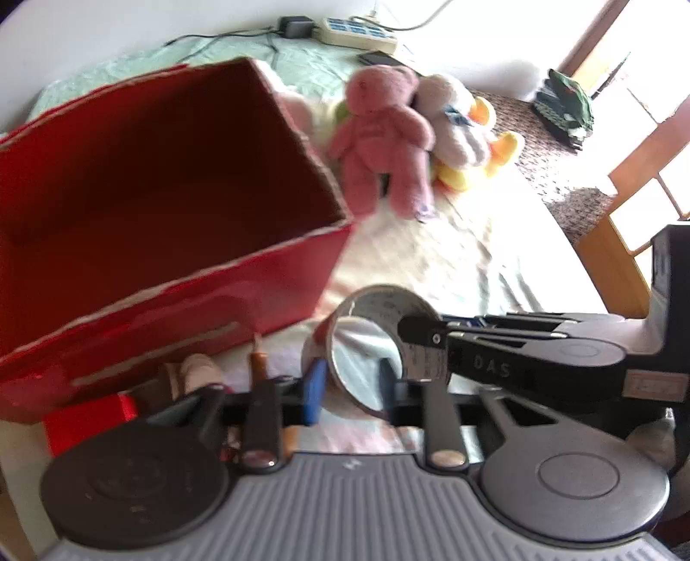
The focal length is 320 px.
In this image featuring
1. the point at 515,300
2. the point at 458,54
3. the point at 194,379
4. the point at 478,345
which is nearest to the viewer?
the point at 478,345

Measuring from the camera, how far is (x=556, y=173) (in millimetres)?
756

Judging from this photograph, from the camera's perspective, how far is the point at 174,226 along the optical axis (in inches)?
9.70

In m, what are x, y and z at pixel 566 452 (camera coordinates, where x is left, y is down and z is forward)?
(-0.047, 0.037, 0.053)

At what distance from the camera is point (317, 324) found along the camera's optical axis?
249 millimetres

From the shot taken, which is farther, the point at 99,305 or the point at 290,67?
the point at 290,67

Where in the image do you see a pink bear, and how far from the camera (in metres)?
(383, 133), 0.252 metres

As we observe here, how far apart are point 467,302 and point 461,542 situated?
0.277m

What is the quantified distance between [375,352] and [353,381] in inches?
1.16

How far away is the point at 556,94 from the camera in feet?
2.679

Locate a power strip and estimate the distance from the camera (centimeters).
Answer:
(357, 32), 46.8 centimeters

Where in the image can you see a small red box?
(90, 421)

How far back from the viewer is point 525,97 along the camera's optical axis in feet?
3.021

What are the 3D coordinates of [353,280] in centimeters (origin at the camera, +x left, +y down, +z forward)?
(0.1, -0.4, 27.0)

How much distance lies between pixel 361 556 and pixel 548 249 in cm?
44.5

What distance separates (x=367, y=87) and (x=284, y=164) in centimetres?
11.0

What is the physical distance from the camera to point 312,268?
0.172m

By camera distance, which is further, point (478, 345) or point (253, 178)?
point (253, 178)

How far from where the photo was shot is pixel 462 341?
15.5cm

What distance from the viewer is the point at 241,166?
0.275 meters
